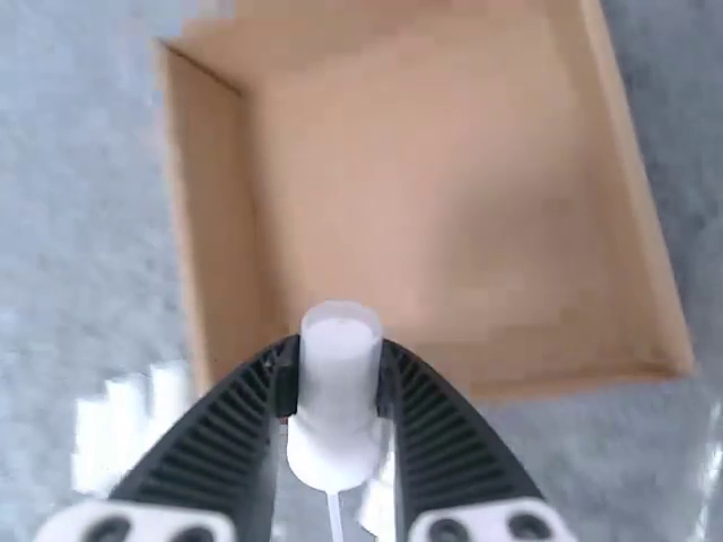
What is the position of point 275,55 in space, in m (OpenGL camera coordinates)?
(-0.043, 0.096, -0.228)

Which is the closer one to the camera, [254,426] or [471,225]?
[254,426]

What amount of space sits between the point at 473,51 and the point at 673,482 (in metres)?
0.174

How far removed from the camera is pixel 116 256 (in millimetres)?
271

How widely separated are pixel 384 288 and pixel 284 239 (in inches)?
2.14

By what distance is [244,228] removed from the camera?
0.754 ft

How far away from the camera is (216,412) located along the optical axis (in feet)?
0.335

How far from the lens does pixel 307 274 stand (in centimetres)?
22.8

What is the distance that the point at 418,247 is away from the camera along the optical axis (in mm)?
210

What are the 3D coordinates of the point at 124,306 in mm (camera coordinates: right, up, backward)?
(-128, -18, -265)

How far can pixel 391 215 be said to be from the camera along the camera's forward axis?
0.216 metres

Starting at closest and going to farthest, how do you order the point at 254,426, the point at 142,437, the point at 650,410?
1. the point at 254,426
2. the point at 650,410
3. the point at 142,437

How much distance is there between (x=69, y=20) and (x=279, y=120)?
0.610 feet

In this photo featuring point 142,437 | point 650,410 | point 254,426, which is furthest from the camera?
point 142,437

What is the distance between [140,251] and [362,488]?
0.162 meters

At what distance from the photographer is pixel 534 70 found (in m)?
0.197

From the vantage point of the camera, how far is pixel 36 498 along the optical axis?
27.5cm

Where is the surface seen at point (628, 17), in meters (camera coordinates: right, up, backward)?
(0.093, 0.092, -0.184)

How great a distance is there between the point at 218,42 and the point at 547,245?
0.159m

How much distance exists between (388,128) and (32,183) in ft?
0.757

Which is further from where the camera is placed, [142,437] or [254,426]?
[142,437]

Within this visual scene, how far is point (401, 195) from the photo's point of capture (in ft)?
0.705

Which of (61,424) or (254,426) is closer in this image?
(254,426)
